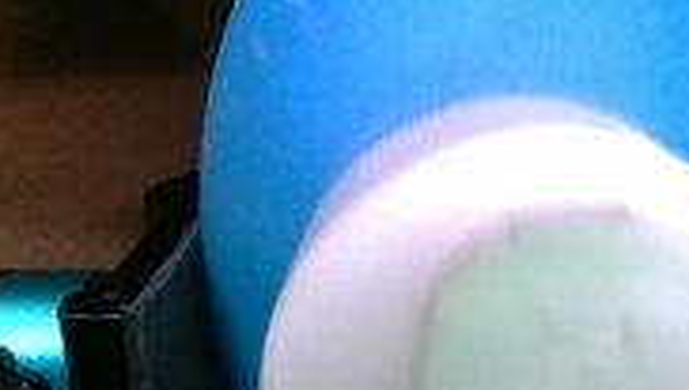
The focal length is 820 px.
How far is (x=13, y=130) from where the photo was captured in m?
0.131

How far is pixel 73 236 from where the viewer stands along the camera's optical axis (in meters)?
0.113

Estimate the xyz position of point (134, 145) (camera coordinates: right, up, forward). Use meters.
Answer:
(-0.038, 0.009, 0.157)

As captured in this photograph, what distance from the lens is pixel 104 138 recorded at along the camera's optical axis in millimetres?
152

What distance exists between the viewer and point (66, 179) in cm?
13.1

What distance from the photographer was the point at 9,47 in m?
0.151

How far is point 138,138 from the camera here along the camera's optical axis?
162mm

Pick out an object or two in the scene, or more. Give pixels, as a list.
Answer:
- blue bottle (490, 107)

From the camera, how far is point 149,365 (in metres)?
0.072

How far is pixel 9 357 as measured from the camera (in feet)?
0.234
